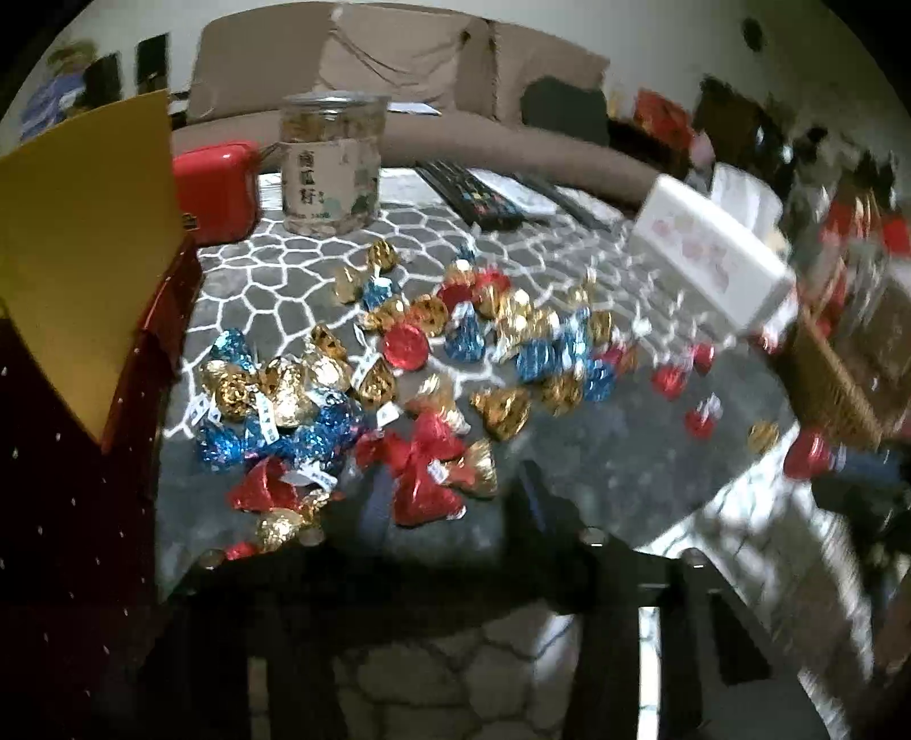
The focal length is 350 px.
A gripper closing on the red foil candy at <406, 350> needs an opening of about 2cm.
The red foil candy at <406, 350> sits 16cm from the camera.
